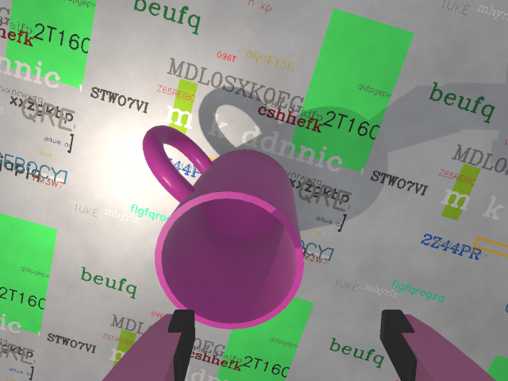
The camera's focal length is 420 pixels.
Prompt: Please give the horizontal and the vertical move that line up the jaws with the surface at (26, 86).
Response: 16.0cm left, 7.9cm up.

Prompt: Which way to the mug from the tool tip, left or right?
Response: Left.

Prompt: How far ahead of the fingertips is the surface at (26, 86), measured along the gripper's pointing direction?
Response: About 15.4cm.

